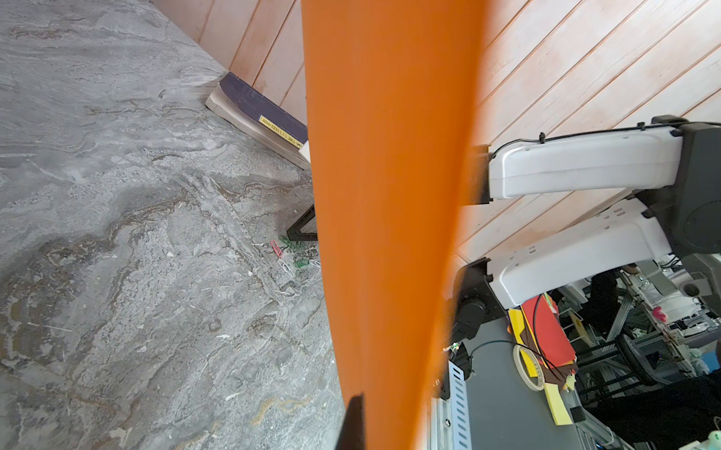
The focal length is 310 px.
<question>Distance of the surface at 219,319 relative to the surface at 516,174?</question>
<answer>about 364mm</answer>
<question>closer to camera: the surface at 544,370 or the surface at 617,257?</question>
<answer>the surface at 617,257</answer>
<question>Looking from the camera, how much further away is the surface at 567,406 than the surface at 219,319?</question>
<answer>about 367mm</answer>
<question>Depth of the surface at 516,174 from the viewer?</question>
<answer>about 366mm</answer>
<question>What's the distance from my viewpoint to the surface at 40,448?</question>
<answer>about 202mm</answer>
